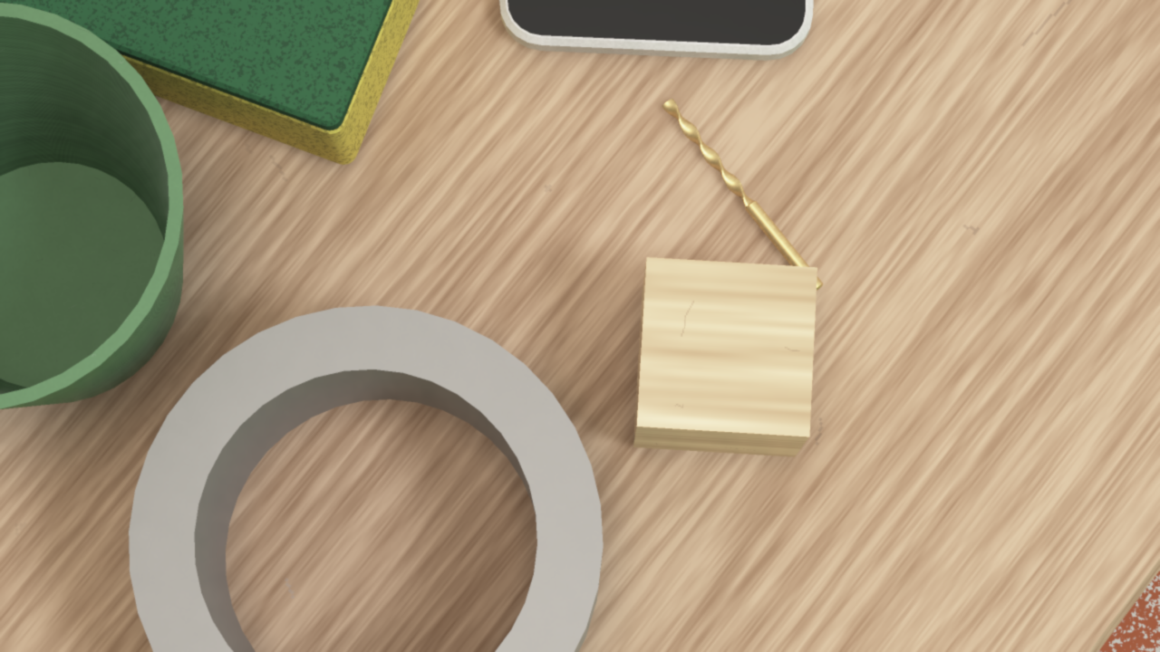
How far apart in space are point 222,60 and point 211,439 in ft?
0.29

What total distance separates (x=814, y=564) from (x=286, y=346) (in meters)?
0.14

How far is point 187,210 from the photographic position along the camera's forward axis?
1.977 ft

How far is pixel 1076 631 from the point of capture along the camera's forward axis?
1.919 ft

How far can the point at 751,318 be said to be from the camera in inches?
21.97

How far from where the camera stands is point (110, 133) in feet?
1.87

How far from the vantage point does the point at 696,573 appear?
58.7 cm

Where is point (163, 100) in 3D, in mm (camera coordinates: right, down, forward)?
(-104, -56, 607)

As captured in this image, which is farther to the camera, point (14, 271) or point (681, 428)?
point (14, 271)

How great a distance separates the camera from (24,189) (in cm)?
59.9

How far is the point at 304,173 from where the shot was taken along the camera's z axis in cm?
60.4

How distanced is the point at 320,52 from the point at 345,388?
0.08 metres

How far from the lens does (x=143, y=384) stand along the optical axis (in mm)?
595

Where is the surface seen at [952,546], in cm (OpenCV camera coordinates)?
(9.0, 5.3, 58.8)

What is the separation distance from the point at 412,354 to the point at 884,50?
14.9 centimetres

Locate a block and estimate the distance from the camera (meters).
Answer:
(725, 357), 0.557 meters

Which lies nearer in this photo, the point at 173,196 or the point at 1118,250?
the point at 173,196

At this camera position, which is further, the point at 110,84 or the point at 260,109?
the point at 260,109
